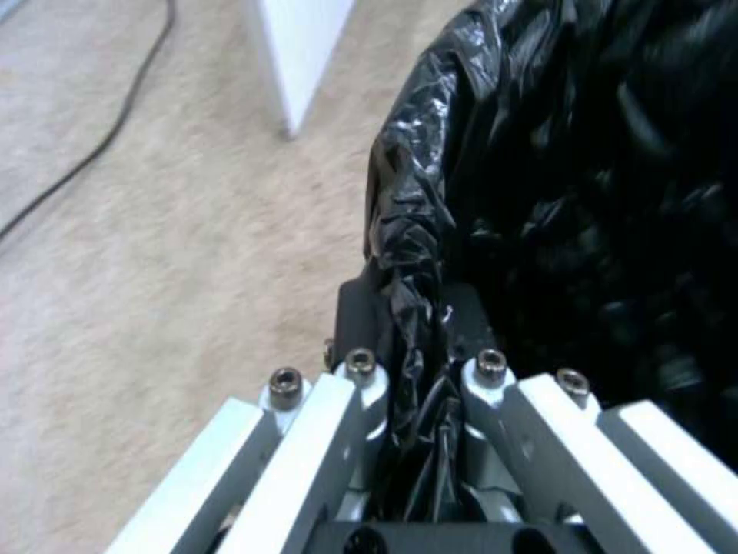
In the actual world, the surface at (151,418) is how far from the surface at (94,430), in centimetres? The distance is about 6.1 centimetres.
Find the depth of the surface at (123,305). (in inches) 17.5 inches, roughly.
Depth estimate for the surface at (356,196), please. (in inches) It's roughly 18.9 inches from the lens.
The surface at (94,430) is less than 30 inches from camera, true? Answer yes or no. Yes
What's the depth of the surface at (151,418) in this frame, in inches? Roughly 15.1 inches.
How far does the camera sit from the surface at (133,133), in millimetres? Estimated at 573 millimetres.
